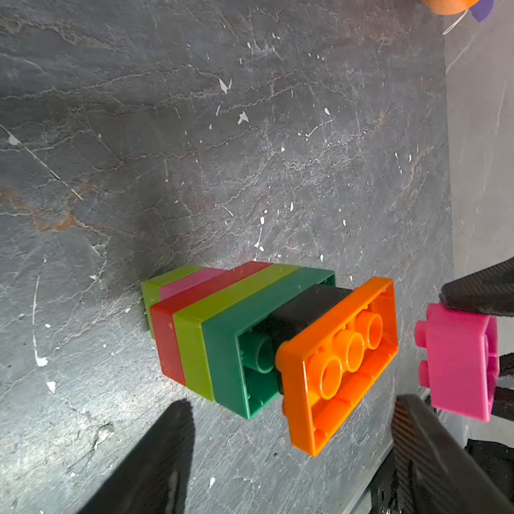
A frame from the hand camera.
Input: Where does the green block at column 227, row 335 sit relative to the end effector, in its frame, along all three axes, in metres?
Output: 0.023m left, then 0.002m up, then 0.028m forward.
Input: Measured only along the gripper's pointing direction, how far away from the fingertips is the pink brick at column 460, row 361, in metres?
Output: 0.027m.
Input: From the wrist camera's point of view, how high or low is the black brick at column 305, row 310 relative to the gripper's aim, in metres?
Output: 0.003m up.
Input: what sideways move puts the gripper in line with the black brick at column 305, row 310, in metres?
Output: 0.004m right.
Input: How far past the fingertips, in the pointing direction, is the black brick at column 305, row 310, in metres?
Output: 0.039m.
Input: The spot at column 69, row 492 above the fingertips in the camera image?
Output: No.
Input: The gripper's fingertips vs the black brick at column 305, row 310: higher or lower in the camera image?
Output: Lower.
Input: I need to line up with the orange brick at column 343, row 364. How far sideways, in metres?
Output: 0.016m right.
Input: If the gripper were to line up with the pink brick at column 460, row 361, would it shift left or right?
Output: Right.
